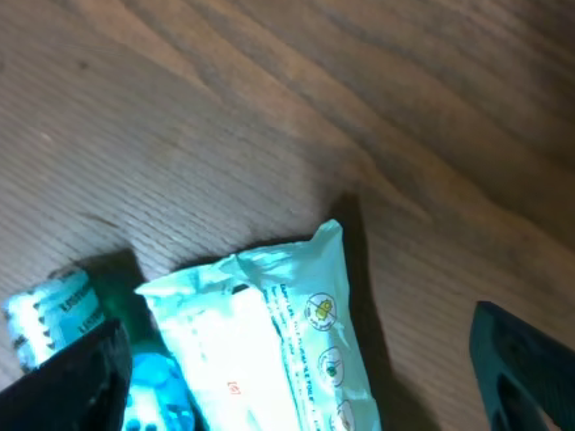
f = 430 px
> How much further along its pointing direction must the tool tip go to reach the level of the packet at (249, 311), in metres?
0.049
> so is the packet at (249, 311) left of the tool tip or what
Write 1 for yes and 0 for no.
1
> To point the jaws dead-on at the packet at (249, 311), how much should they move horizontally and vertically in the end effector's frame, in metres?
left by 0.014, then down by 0.030
